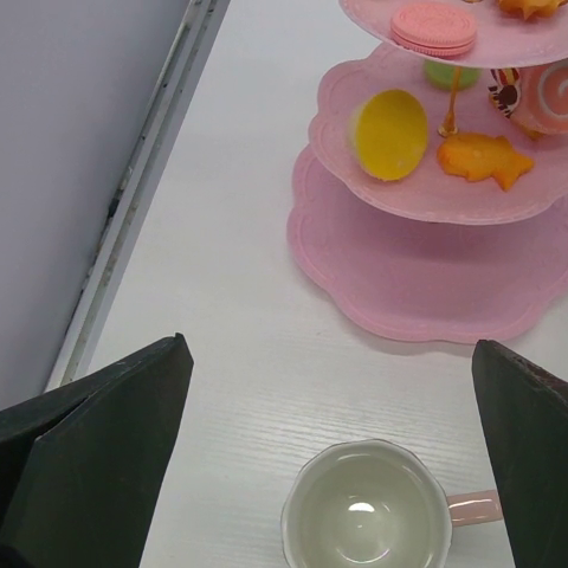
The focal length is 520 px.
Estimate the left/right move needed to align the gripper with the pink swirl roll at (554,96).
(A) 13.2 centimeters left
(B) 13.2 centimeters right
B
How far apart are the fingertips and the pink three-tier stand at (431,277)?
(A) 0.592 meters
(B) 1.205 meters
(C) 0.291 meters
C
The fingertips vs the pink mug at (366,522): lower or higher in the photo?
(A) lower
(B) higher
B
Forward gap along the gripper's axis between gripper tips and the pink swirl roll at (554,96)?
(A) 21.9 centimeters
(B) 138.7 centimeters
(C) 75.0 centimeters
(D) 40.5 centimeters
A
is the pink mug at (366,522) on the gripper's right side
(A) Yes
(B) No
A
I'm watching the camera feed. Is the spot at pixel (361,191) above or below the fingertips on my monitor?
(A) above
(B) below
A
